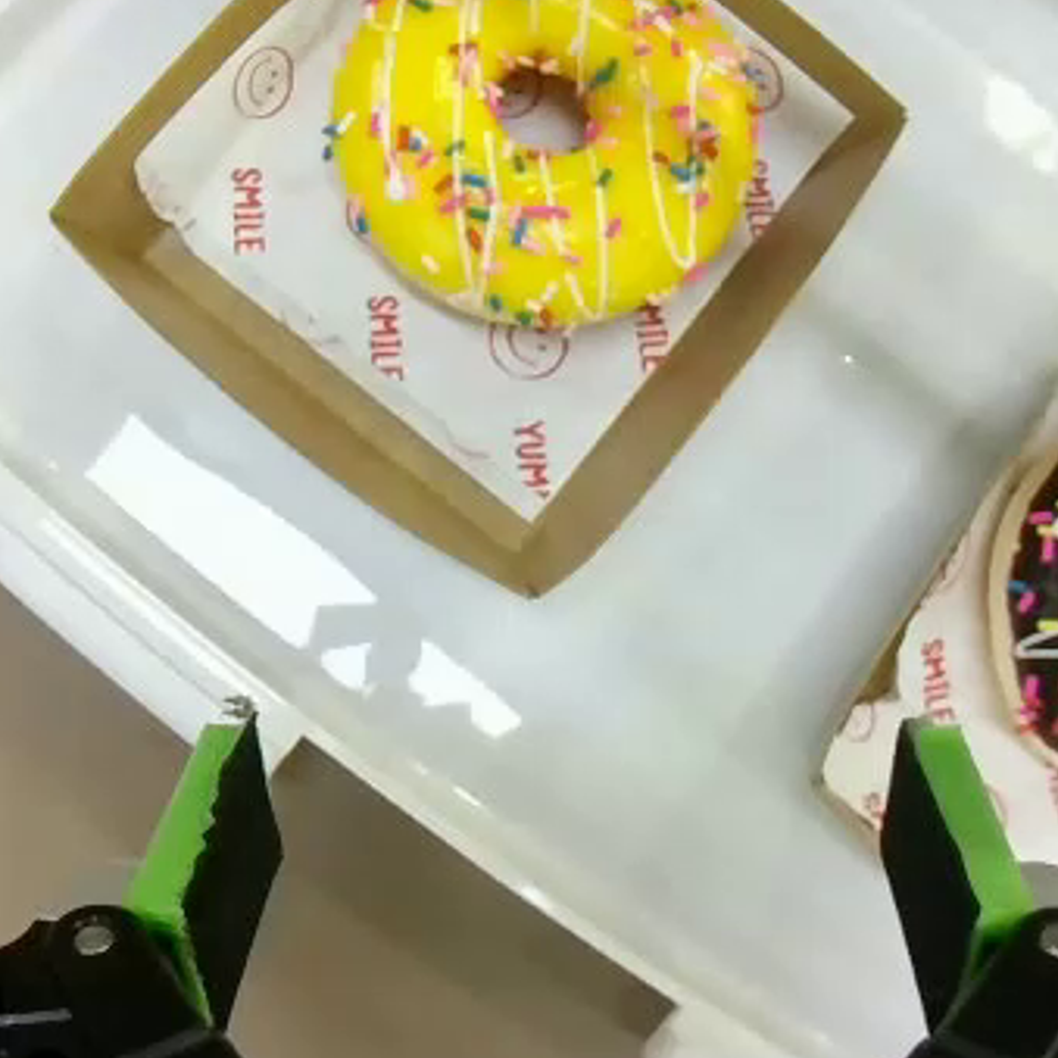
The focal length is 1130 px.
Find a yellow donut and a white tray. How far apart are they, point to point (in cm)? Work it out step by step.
Yellow donut: at (525, 235), depth ≈ 22.6 cm
White tray: at (607, 741), depth ≈ 24.4 cm
Difference in the image plane ≈ 10.9 cm
Depth difference = 24.4 - 22.6 = 1.8 cm
Straight-line distance = sqrt(difference in the image plane^2 + depth difference^2) = sqrt(10.9^2 + 1.8^2) = 11.0 cm
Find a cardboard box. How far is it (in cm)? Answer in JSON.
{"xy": [241, 344], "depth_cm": 24.4}
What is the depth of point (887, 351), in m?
0.268
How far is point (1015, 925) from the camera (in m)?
0.091
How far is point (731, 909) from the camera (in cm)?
24.0
